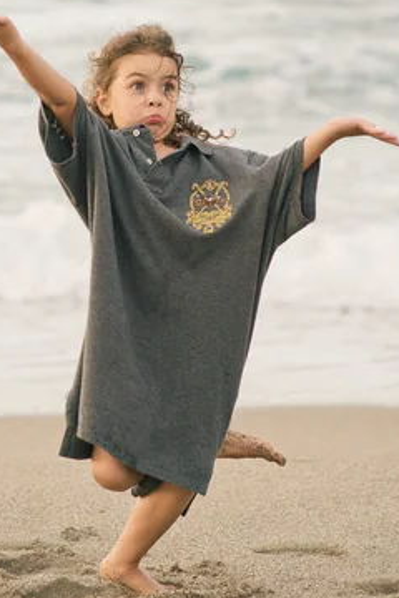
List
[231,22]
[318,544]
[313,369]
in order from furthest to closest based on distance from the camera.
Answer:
[231,22] → [313,369] → [318,544]

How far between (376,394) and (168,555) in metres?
2.32

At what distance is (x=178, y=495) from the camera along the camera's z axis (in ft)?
11.2

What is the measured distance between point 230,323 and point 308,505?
52.2 inches

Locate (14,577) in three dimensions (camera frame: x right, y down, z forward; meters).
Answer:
(-0.52, 0.78, 3.60)

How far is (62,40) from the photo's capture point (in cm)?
1260

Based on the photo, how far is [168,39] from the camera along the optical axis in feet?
11.8

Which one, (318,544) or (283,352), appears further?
(283,352)

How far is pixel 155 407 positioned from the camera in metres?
3.36

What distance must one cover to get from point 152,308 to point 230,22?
9966 millimetres

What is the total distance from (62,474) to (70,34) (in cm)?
852

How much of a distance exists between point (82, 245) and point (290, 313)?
67.4 inches

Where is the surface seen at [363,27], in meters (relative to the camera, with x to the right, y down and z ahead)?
(1.70, -2.81, 12.99)

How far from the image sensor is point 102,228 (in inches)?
130

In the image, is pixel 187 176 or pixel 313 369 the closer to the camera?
pixel 187 176

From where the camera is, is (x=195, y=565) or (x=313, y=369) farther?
(x=313, y=369)

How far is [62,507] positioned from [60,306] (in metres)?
3.29

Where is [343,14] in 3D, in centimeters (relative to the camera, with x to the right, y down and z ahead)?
(153, -303, 1331)

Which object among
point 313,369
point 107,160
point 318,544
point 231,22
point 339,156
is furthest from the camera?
point 231,22

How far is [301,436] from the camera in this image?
17.9 feet

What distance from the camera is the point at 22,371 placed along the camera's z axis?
6.37m

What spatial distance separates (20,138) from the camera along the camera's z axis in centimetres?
1046

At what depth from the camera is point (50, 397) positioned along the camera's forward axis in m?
5.94
